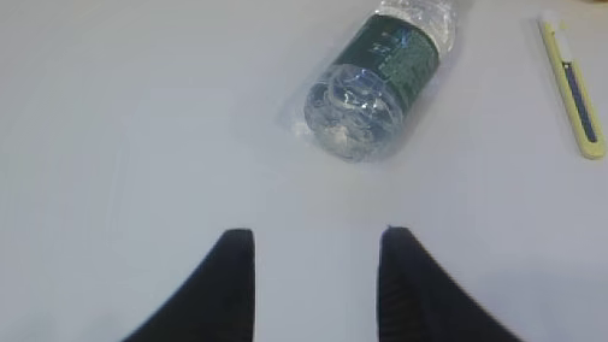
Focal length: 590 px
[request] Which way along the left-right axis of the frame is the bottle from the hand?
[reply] right
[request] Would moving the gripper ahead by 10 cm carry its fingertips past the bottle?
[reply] Nope
